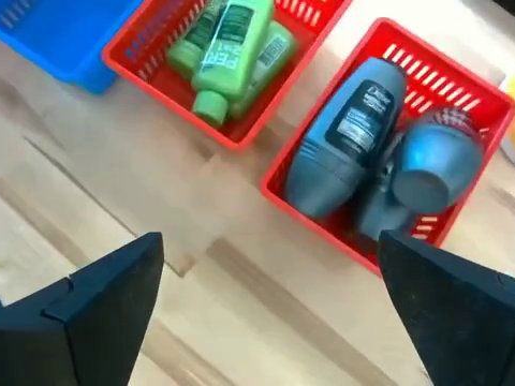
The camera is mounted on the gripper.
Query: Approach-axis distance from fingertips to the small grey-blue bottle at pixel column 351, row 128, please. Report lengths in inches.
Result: 4.5 in along the approach axis.
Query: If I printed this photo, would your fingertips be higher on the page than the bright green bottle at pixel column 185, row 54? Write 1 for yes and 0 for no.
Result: 0.
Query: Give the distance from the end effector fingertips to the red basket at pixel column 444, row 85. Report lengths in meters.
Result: The fingertips are 0.218 m from the red basket at pixel column 444, row 85.
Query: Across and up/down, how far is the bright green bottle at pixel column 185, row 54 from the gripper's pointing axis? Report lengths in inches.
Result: Aligning the claw with the bright green bottle at pixel column 185, row 54 in the tool frame takes 2.3 in to the left and 2.4 in up.
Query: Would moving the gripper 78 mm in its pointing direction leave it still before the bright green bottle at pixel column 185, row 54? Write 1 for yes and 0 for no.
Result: 1
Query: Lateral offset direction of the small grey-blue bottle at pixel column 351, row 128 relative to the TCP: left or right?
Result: Should be right.
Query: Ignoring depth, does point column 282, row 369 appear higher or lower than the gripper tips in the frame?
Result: In the frame, point column 282, row 369 appears lower than the gripper tips.
